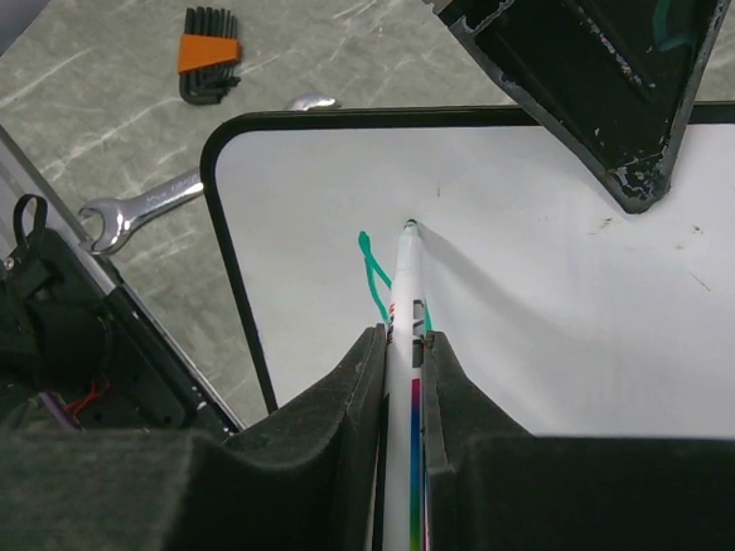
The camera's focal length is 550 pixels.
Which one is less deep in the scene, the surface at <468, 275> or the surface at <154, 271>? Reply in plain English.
The surface at <468, 275> is closest.
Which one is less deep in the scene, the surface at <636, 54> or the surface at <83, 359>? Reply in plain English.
The surface at <636, 54> is closest.
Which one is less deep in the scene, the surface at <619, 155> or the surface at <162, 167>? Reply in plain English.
The surface at <619, 155> is closest.
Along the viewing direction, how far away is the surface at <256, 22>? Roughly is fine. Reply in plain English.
The surface at <256, 22> sits about 43 cm away.
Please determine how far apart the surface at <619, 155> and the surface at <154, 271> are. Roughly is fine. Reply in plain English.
Around 37 cm, point to point.
